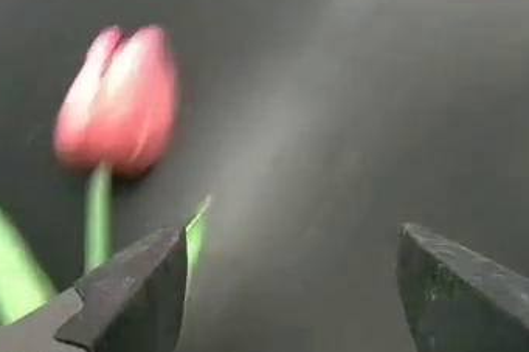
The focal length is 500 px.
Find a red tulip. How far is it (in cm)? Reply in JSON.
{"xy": [115, 120], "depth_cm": 15.5}
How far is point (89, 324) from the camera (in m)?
0.063
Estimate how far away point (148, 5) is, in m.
0.203
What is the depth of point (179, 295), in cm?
9.6
